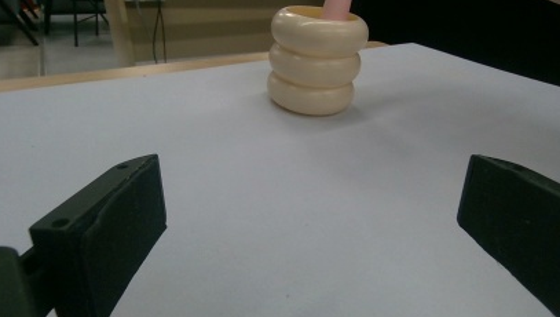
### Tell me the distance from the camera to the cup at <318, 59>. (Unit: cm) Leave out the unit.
30.1

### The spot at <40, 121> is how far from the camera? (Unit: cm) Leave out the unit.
28.0

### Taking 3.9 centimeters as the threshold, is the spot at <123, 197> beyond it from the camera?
yes

